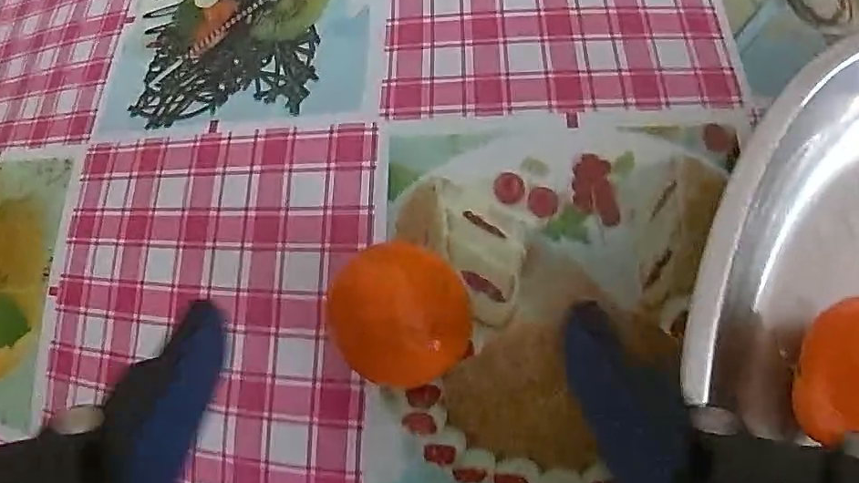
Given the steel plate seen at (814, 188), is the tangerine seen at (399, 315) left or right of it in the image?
left
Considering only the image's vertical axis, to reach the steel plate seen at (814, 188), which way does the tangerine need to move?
up
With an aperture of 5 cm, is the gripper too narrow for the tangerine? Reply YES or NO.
NO
